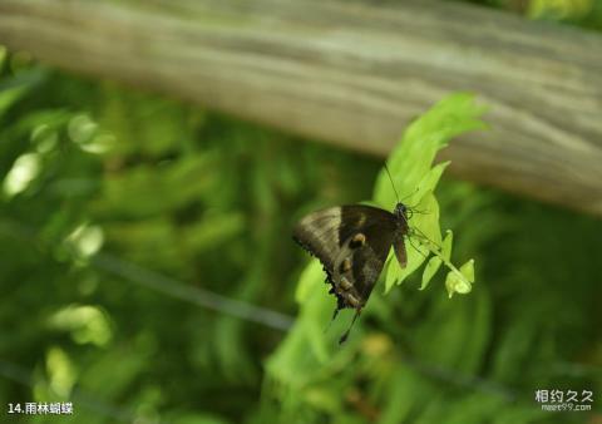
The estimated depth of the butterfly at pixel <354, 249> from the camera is 71.5 centimetres.
